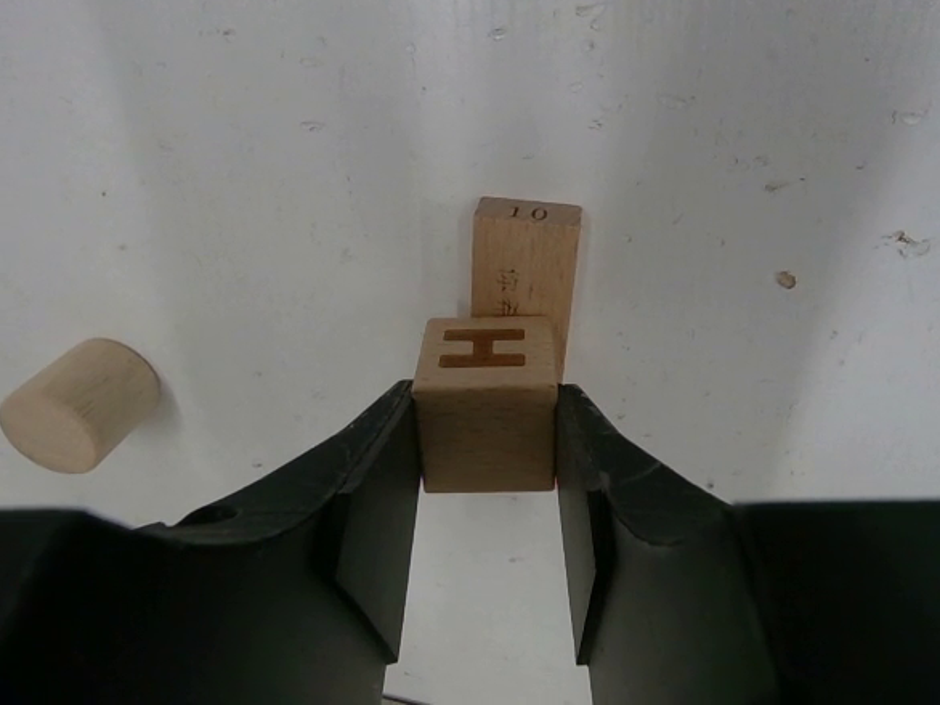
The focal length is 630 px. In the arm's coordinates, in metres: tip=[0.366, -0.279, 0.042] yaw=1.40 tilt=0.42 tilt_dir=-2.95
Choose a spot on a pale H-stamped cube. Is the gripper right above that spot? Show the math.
Pale H-stamped cube: at (490, 365)
Where the gripper would land: (486, 396)
Offset right in the picture ~ 0.002 m
Offset up in the picture ~ 0.013 m
Picture right, in the arm's axes = (cos(yaw), sin(yaw)) = (cos(1.40), sin(1.40)) = (0.170, 0.985)
Picture up, in the arm's axes = (-sin(yaw), cos(yaw)) = (-0.985, 0.170)
Move = offset right * picture right + offset up * picture up = 0.002 * (0.170, 0.985) + 0.013 * (-0.985, 0.170) = (-0.012, 0.004) m
Target = tip + move = (0.366, -0.279) + (-0.012, 0.004) = (0.354, -0.275) m
Distance to move = sqrt((-0.012)**2 + 0.004**2) = 0.013 m
Lined up (within 0.02 m)? 0.013 < 0.02, so yes
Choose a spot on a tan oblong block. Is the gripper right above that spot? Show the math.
Tan oblong block: at (528, 260)
Where the gripper would land: (486, 396)
Offset right in the picture ~ 0.008 m
Offset up in the picture ~ 0.030 m
Picture right, in the arm's axes = (cos(yaw), sin(yaw)) = (cos(1.40), sin(1.40)) = (0.170, 0.985)
Picture up, in the arm's axes = (-sin(yaw), cos(yaw)) = (-0.985, 0.170)
Move = offset right * picture right + offset up * picture up = 0.008 * (0.170, 0.985) + 0.030 * (-0.985, 0.170) = (-0.028, 0.013) m
Target = tip + move = (0.366, -0.279) + (-0.028, 0.013) = (0.338, -0.266) m
Distance to move = sqrt((-0.028)**2 + 0.013**2) = 0.031 m
Lined up (within 0.02 m)? 0.031 >= 0.02, so no
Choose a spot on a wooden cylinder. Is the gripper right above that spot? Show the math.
Wooden cylinder: at (79, 403)
Where the gripper would land: (486, 396)
Offset right in the picture ~ -0.114 m
Offset up in the picture ~ -0.014 m
Picture right, in the arm's axes = (cos(yaw), sin(yaw)) = (cos(1.40), sin(1.40)) = (0.170, 0.985)
Picture up, in the arm's axes = (-sin(yaw), cos(yaw)) = (-0.985, 0.170)
Move = offset right * picture right + offset up * picture up = -0.114 * (0.170, 0.985) + (-0.014) * (-0.985, 0.170) = (-0.006, -0.115) m
Target = tip + move = (0.366, -0.279) + (-0.006, -0.115) = (0.360, -0.394) m
Distance to move = sqrt((-0.006)**2 + (-0.115)**2) = 0.115 m
Lined up (within 0.02 m)? 0.115 >= 0.02, so no
